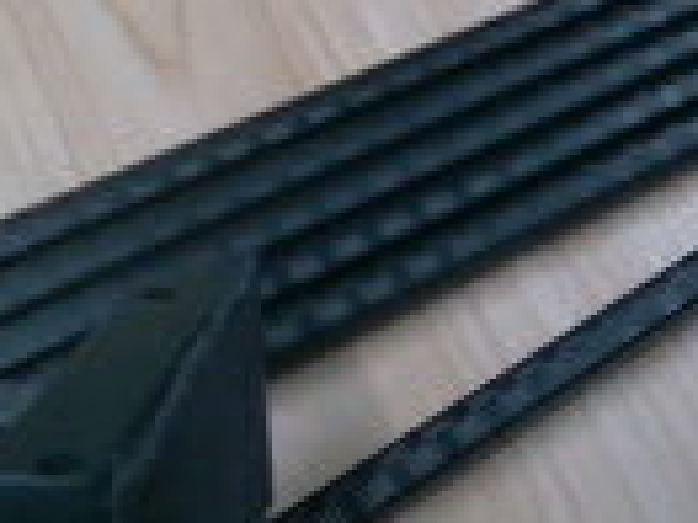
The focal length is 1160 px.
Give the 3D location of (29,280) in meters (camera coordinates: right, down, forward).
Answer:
(-0.030, 0.002, 0.118)

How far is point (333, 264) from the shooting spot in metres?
0.115

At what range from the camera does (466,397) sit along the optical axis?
0.358 feet

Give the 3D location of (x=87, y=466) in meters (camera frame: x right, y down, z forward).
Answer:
(-0.014, 0.011, 0.065)

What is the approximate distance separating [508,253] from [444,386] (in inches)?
0.62

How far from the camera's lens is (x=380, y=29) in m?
0.133

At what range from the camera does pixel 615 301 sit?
0.366 ft

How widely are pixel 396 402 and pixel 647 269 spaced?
28 millimetres

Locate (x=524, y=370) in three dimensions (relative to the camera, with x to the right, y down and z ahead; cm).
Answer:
(1.7, 1.0, 10.9)

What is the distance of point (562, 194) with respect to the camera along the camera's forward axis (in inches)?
4.52

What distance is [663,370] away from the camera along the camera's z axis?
0.354 feet

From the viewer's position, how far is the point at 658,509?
0.334 feet

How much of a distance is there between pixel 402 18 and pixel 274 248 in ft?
0.112

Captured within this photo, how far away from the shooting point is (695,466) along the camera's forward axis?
0.338 ft

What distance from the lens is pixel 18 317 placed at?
11.8 centimetres

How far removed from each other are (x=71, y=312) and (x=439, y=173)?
1.51 inches
